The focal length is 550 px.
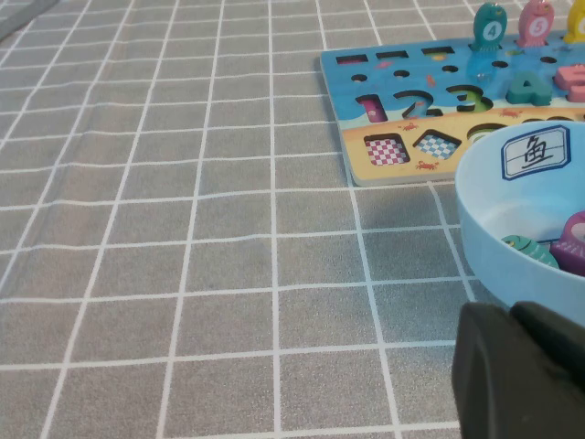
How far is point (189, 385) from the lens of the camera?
25.2 centimetres

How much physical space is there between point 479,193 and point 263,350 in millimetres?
146

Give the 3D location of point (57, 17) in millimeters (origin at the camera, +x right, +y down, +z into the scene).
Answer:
(-258, -226, 610)

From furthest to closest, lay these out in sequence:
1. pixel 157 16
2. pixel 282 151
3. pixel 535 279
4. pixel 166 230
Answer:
pixel 157 16, pixel 282 151, pixel 166 230, pixel 535 279

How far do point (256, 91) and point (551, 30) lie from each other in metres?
0.269

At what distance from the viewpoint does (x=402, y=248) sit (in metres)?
0.307

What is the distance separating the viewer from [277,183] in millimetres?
359

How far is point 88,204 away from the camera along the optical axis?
0.356 meters

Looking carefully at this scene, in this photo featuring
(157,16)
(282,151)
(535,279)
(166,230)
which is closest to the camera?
(535,279)

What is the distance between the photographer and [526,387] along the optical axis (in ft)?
0.253

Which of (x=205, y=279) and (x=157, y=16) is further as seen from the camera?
(x=157, y=16)

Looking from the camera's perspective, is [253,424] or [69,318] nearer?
[253,424]

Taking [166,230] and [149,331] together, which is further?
[166,230]

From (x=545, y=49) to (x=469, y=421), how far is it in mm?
438

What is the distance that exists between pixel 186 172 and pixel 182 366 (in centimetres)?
15.5

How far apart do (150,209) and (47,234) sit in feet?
0.202

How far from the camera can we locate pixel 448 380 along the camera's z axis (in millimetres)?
245

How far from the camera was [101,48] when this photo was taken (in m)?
0.539

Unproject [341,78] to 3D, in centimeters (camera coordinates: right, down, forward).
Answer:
(3.8, -11.9, 45.2)

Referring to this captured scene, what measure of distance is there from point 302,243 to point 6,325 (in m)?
0.159

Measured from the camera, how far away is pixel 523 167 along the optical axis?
314mm

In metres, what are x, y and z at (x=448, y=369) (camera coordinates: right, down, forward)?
(0.069, 0.064, 0.249)

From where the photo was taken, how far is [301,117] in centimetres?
42.0
